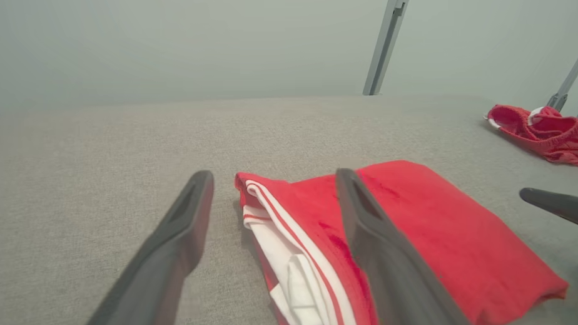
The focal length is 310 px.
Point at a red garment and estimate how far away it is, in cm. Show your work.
Pixel: (550, 134)
Edge pixels: (549, 161), (573, 117)
Span in pixels = sqrt((573 - 549)^2 + (161 - 117)^2) = 50 px
Physical span ≈ 6.8 cm
Distance = focal length * physical span / span in pixels = 310 * 6.8 / 50 = 42.2 cm
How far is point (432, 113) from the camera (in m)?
0.516
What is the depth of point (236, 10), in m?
0.681
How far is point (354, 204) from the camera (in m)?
0.086
